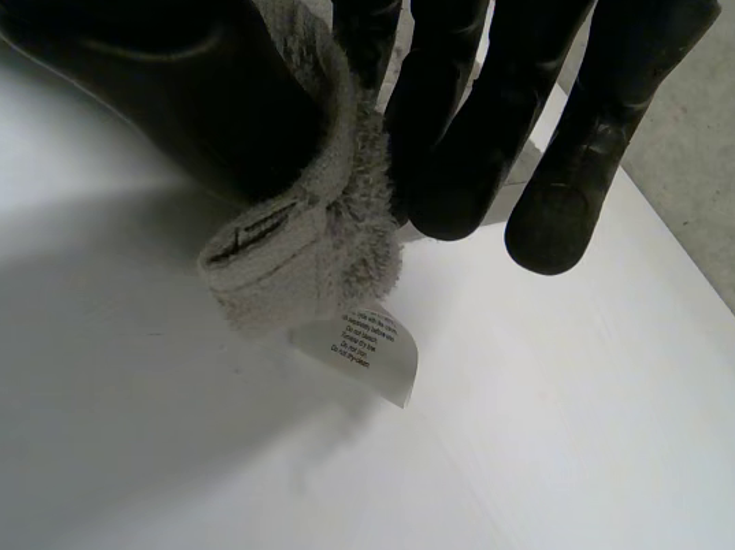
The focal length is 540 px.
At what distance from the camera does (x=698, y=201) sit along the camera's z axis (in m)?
0.60

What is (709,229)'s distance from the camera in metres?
0.60

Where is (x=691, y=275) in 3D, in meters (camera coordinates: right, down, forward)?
(0.352, 0.001, 0.576)

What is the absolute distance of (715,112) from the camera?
0.57m

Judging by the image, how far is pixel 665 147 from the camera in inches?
23.63

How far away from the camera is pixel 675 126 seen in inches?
23.21

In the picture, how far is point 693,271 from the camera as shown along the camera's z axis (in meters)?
0.59

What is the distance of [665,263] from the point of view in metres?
0.53

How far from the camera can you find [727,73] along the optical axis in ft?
1.80

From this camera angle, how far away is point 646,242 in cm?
53.2

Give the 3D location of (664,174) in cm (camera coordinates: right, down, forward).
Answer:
(34.1, -11.5, 60.9)
